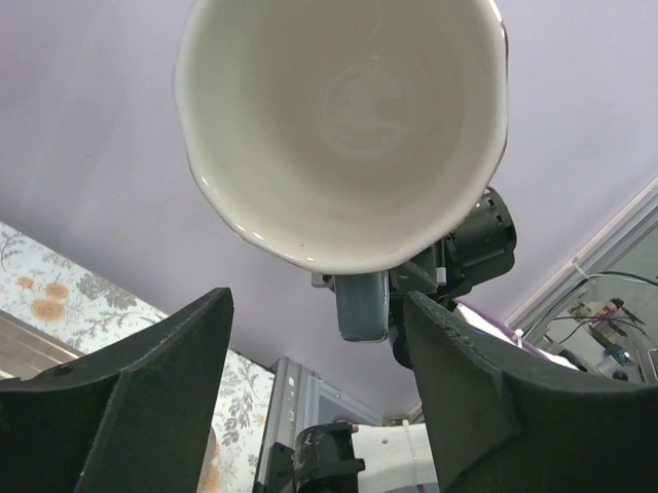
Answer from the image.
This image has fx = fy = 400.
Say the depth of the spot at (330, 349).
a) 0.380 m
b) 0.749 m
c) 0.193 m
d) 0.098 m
b
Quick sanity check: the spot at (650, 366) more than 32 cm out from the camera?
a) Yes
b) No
a
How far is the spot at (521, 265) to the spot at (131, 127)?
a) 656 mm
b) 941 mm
a
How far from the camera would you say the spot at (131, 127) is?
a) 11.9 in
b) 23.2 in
b
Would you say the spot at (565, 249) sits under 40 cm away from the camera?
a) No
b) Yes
a
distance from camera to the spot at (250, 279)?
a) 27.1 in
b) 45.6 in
a
